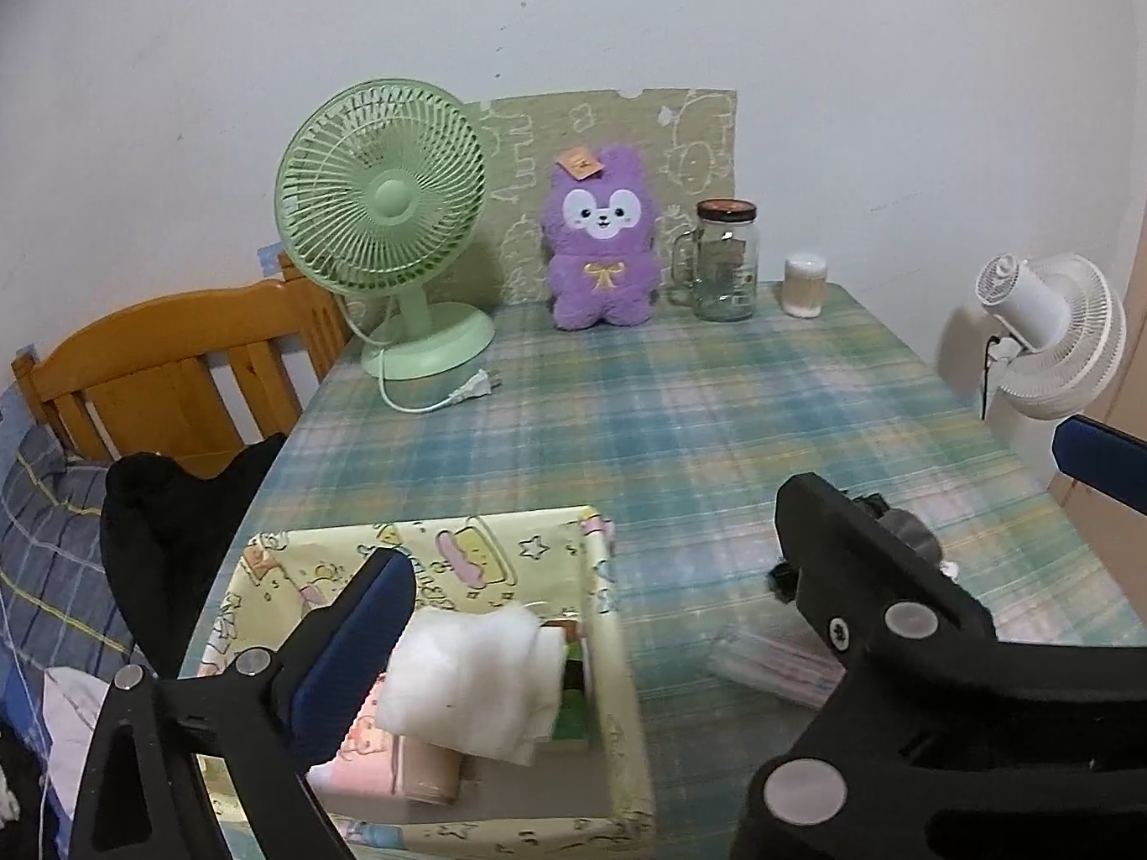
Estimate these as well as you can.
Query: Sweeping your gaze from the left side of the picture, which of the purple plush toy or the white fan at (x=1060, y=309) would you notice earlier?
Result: the purple plush toy
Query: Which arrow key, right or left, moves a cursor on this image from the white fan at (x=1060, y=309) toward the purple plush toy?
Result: left
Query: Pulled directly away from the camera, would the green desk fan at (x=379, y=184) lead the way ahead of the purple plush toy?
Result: no
